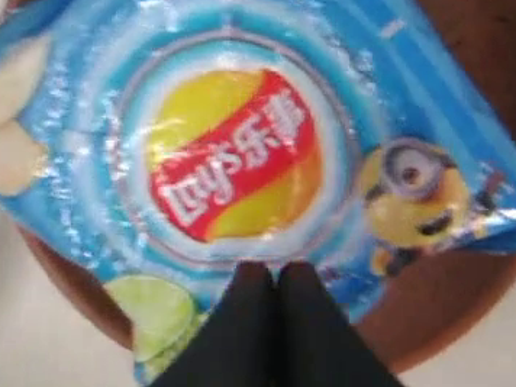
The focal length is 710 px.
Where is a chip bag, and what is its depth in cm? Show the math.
Pixel: (232, 92)
Endpoints: (98, 279), (431, 24)
Size in pixels = √((431 − 98)² + (279 − 24)²) = 419 px
True size ≈ 9.4 cm
Distance from the camera = focal length × true size ÷ size in pixels = 710 × 9.4 ÷ 419 = 15.9 cm
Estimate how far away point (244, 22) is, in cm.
15.1
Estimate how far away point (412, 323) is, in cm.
20.1
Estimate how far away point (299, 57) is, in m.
0.150
